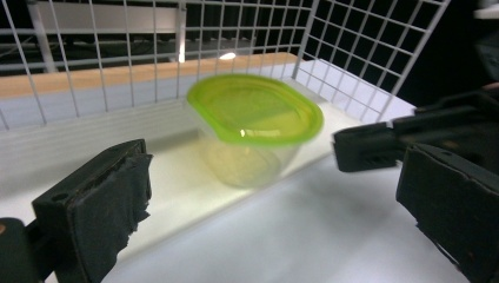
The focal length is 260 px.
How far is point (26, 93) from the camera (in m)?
0.275
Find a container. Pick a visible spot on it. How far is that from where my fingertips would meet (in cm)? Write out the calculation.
Where the fingertips would meet: at (271, 158), depth ≈ 11.4 cm
Container: at (257, 119), depth ≈ 21.7 cm
Forward = object depth − fingertip depth = 21.7 − 11.4 = 10.3 cm
Right of the fingertips ≈ -0.3 cm
Down from the fingertips ≈ -2.6 cm
Total distance = √(forward² + right² + down²) = √(10.3² + (-0.3)² + (-2.6)²) = 10.6 cm
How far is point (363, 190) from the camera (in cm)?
26.2
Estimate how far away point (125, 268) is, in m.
0.160
